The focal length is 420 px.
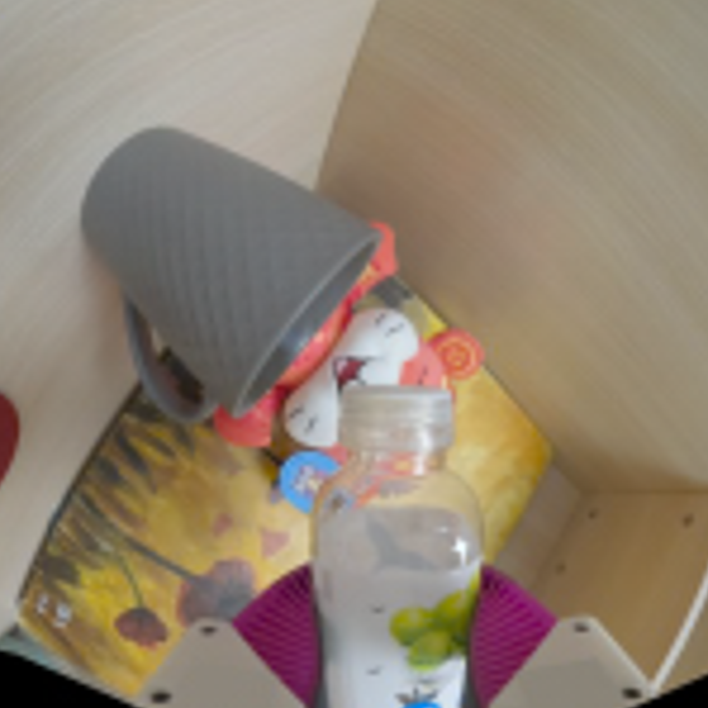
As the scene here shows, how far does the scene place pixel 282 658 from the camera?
82mm

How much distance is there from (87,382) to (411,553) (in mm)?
228

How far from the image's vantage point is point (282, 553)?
325 mm

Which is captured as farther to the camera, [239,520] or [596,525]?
[596,525]

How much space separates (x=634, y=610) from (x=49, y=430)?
0.521 metres

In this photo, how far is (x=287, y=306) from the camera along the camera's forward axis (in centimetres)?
11.3

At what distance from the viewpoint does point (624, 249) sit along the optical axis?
213mm

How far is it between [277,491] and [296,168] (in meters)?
0.263

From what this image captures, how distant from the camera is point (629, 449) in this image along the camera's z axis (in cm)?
35.6

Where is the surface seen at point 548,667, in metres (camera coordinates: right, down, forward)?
(0.045, 0.072, 0.068)

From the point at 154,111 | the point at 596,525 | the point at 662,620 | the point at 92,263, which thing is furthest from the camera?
the point at 596,525

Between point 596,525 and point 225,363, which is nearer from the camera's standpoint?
point 225,363

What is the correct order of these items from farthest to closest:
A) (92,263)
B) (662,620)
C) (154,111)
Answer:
(662,620) > (92,263) > (154,111)

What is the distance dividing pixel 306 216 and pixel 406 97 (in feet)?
0.566

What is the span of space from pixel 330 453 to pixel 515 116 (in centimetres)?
25.7

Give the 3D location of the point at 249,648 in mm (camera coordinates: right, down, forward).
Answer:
(-28, 73, 83)

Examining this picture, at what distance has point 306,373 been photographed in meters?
0.268

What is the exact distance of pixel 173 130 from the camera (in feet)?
0.464

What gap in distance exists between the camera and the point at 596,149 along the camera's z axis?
17.8 cm

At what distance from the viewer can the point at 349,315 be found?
0.914ft

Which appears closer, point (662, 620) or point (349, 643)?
point (349, 643)

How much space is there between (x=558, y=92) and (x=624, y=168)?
0.055m

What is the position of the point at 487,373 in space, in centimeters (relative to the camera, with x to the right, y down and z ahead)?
(14.3, 1.9, 43.3)
